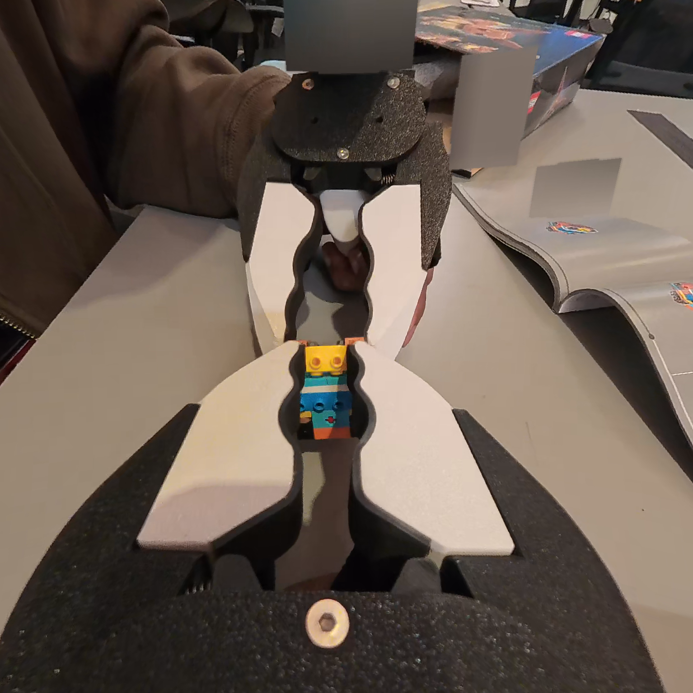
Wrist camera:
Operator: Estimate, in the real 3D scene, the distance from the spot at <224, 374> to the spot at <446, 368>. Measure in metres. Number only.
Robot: 0.134
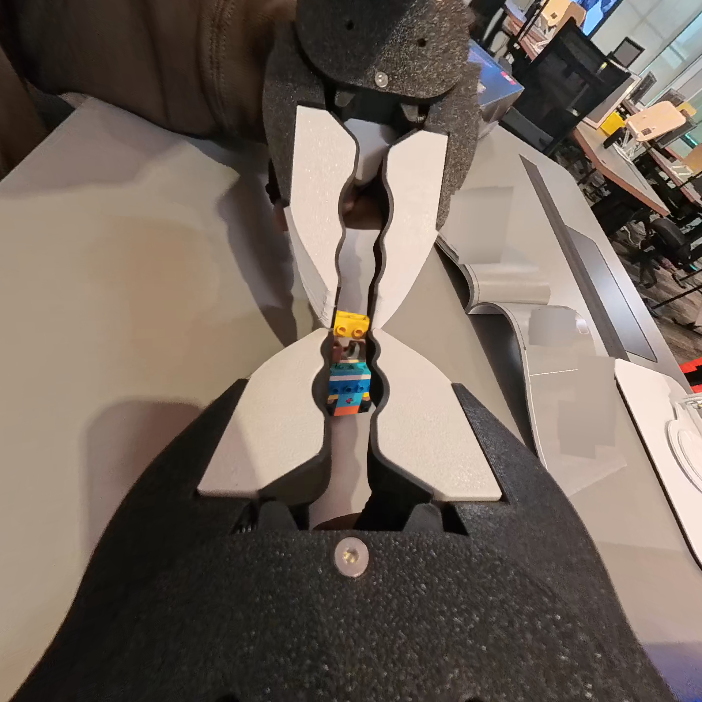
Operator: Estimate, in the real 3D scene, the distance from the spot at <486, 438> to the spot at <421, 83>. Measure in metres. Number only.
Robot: 0.143
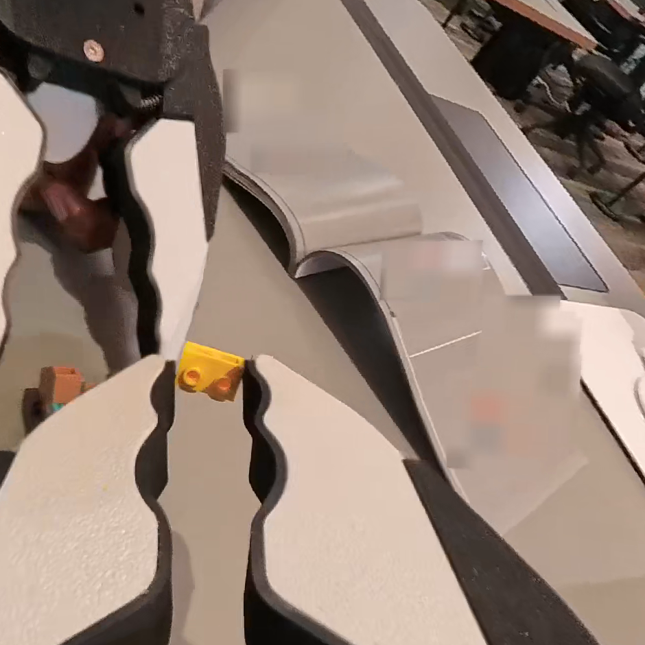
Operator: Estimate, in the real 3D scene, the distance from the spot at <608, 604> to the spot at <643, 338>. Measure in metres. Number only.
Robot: 0.284
